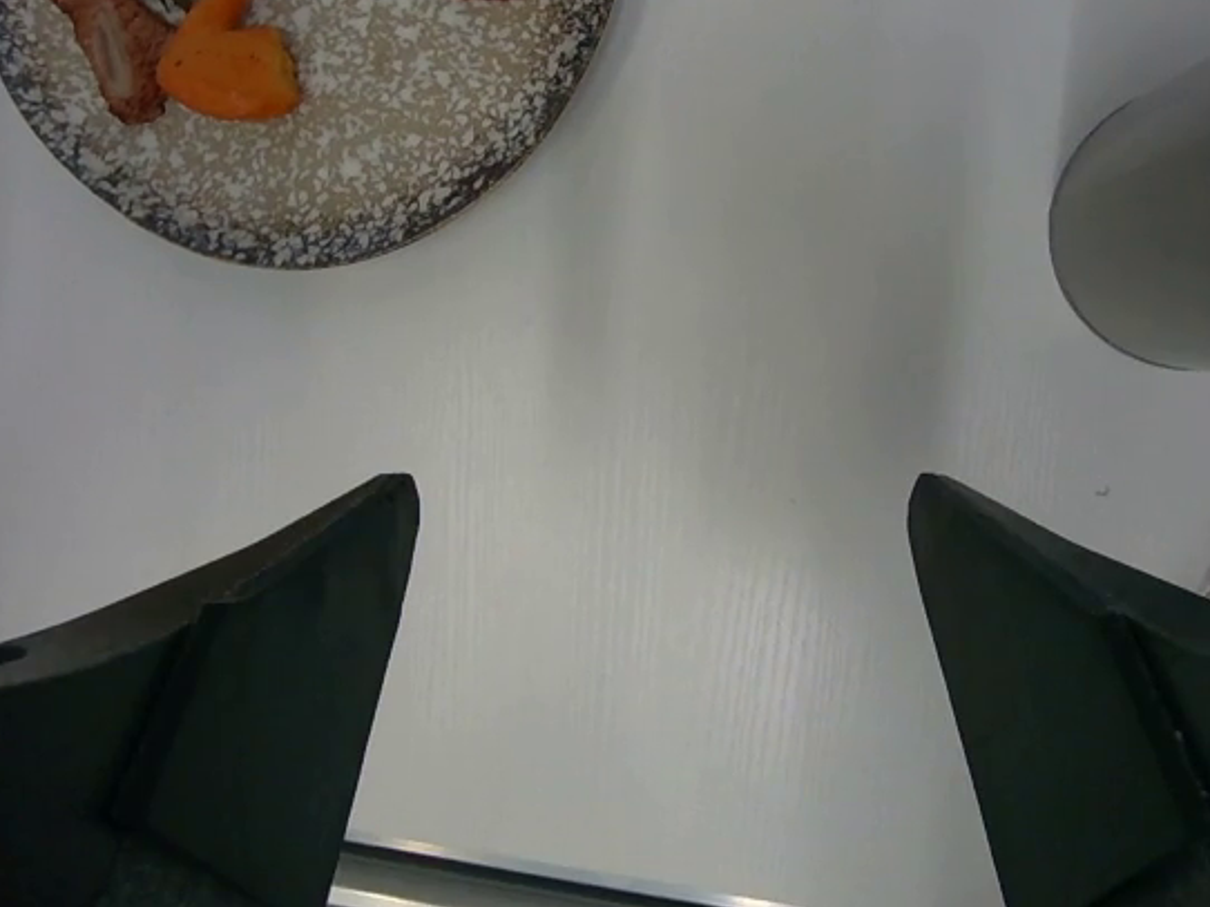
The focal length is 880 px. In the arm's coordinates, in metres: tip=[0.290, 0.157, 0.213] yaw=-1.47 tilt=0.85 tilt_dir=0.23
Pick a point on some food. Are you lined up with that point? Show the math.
Food: at (121, 36)
Going straight down, the gripper lands at: (741, 414)
Gap right in the picture ≈ -0.249 m
Gap up in the picture ≈ 0.157 m
Picture right, in the arm's axes = (cos(yaw), sin(yaw)) = (cos(-1.47), sin(-1.47)) = (0.101, -0.995)
Picture up, in the arm's axes = (-sin(yaw), cos(yaw)) = (0.995, 0.101)
Move = gap right * picture right + gap up * picture up = -0.249 * (0.101, -0.995) + 0.157 * (0.995, 0.101) = (0.131, 0.264) m
New position = tip + move = (0.290, 0.157) + (0.131, 0.264) = (0.421, 0.421) m
Distance to move = sqrt(0.131^2 + 0.264^2) = 0.295 m
Lined up (within 0.02 m)? 0.295 >= 0.02, so no
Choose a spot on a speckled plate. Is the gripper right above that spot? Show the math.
Speckled plate: at (429, 88)
Going straight down, the gripper lands at: (741, 414)
Gap right in the picture ≈ -0.121 m
Gap up in the picture ≈ 0.132 m
Picture right, in the arm's axes = (cos(yaw), sin(yaw)) = (cos(-1.47), sin(-1.47)) = (0.101, -0.995)
Picture up, in the arm's axes = (-sin(yaw), cos(yaw)) = (0.995, 0.101)
Move = gap right * picture right + gap up * picture up = -0.121 * (0.101, -0.995) + 0.132 * (0.995, 0.101) = (0.119, 0.134) m
New position = tip + move = (0.290, 0.157) + (0.119, 0.134) = (0.409, 0.291) m
Distance to move = sqrt(0.119^2 + 0.134^2) = 0.179 m
Lined up (within 0.02 m)? 0.179 >= 0.02, so no
